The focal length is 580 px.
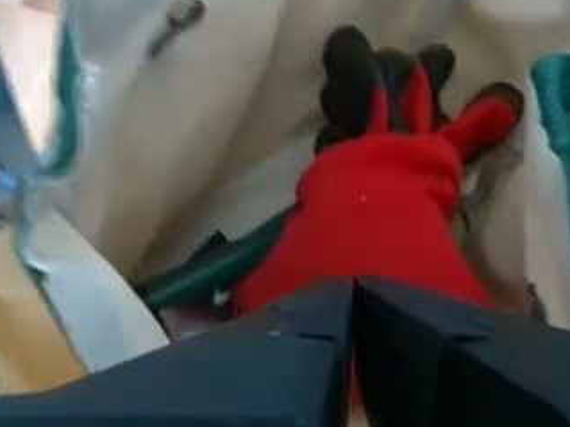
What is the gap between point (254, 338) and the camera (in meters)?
0.07

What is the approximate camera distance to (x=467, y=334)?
2.56 inches

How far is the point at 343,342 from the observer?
0.224 ft

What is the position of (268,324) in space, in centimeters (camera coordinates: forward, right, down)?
(7.3, -0.2, 1.4)

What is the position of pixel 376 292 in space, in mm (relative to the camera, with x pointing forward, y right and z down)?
(86, 14, 12)

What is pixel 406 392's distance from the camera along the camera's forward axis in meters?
0.08

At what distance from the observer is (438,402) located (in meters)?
0.07

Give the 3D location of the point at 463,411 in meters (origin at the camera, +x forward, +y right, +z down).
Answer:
(0.062, 0.019, 0.021)

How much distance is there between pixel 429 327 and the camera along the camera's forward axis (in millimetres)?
69

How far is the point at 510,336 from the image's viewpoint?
6.5 centimetres

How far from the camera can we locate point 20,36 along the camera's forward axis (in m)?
0.27

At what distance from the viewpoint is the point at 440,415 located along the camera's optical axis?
2.65 inches
